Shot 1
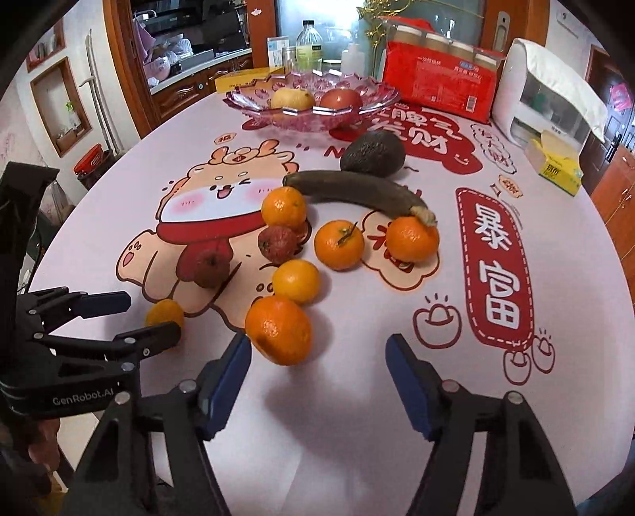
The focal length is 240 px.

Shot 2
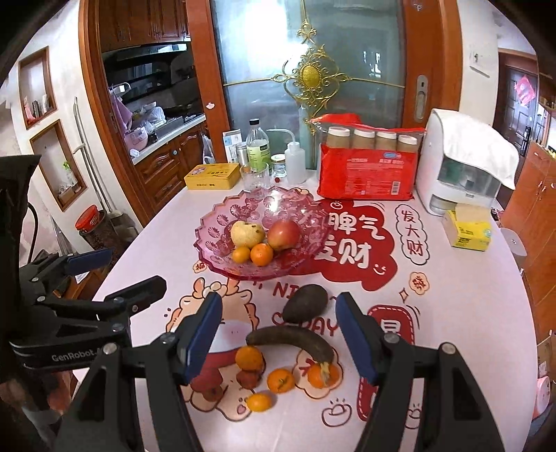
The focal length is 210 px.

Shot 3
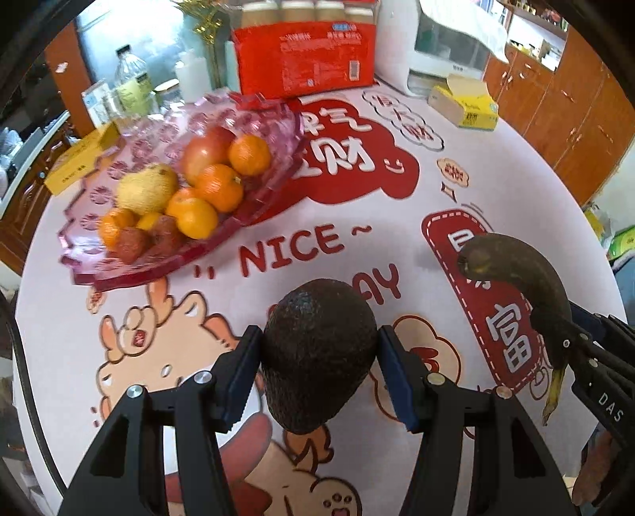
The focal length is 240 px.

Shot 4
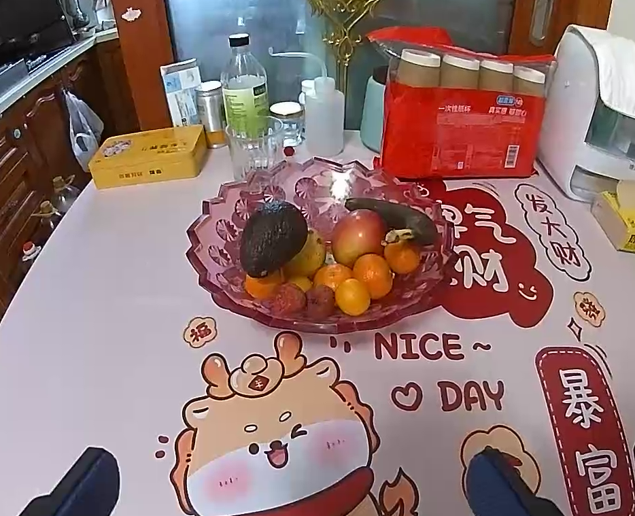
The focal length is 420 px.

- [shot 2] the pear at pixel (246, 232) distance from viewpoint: 42 cm
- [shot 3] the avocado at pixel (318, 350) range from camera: 9 cm
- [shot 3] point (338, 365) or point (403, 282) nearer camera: Point (338, 365)
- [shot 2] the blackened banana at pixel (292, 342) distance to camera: 29 cm
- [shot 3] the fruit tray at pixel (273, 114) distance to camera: 22 cm
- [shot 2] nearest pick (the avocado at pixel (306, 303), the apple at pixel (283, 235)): The avocado
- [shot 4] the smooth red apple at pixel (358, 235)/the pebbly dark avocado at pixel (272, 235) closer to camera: The pebbly dark avocado
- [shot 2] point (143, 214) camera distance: 122 cm
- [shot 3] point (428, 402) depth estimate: 6 cm
